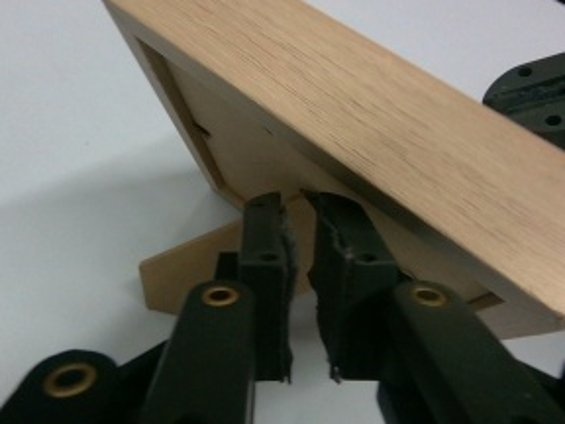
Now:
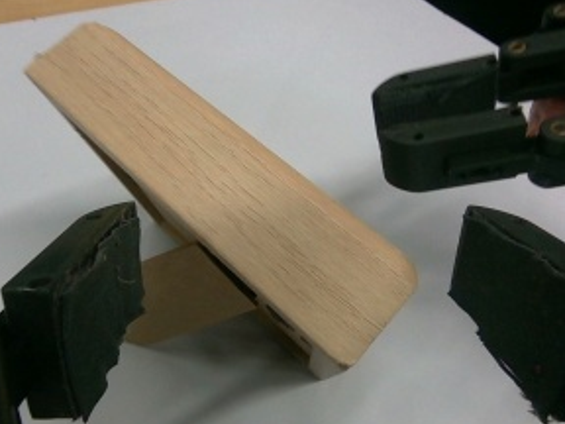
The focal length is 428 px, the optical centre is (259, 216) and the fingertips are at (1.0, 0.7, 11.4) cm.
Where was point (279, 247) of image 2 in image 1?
[461, 178]
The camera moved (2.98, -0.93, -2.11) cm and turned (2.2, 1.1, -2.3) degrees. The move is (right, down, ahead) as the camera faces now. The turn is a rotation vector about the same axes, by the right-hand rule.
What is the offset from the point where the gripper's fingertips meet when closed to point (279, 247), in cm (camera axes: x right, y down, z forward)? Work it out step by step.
Same point in image 1: (461, 178)
Lens distortion: small
With the camera's turn undone = (461, 178) rotated by (-2.2, -1.1, 2.3) degrees = (452, 203)
Shift in x = 452 - 279 = 173 px
Pixels from centre = 452 - 259 = 193 px
Depth = (focal length * move right - pixels from centre * move ahead) / shift = (428 * 2.98 - 193 * (-2.11)) / 173 = (1275.44 - (-407.23)) / 173 = 1682.67 / 173 = 9.7 cm
Right of the camera = (x - centre x) * depth / focal length = (279 - 259) * 9.7 / 428 = 0.5 cm
Down from the camera = (y - centre y) * depth / focal length = (247 - 216) * 9.7 / 428 = 0.7 cm
From the fingertips = (right, down, depth) - fingertips = (0.5, 0.7, 9.7) - (1.0, 0.7, 11.4) = (-0.5, 0.0, -1.7) cm
Would closing now pinch that exact spot? yes
